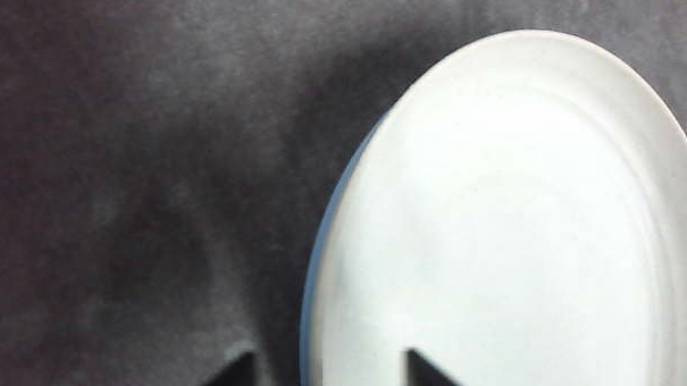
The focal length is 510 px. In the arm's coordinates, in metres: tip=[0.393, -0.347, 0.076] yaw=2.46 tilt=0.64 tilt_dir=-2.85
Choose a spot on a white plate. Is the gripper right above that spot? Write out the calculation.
White plate: at (503, 235)
Going straight down, the gripper lands at: (302, 359)
Gap right in the image ≈ 0.085 m
Gap up in the image ≈ 0.042 m
Image right, in the arm's axes = (cos(yaw), sin(yaw)) = (cos(2.46), sin(2.46)) = (-0.777, 0.630)
Image up, in the arm's axes = (-sin(yaw), cos(yaw)) = (-0.630, -0.777)
Move = gap right × image right + gap up × image up = 0.085 × (-0.777, 0.630) + 0.042 × (-0.630, -0.777) = (-0.093, 0.021) m
New position = tip + move = (0.393, -0.347) + (-0.093, 0.021) = (0.300, -0.326) m
Length of the move = √((-0.093)² + 0.021²) = 0.095 m
Lined up (within 0.02 m)? 0.095 ≥ 0.02, so no
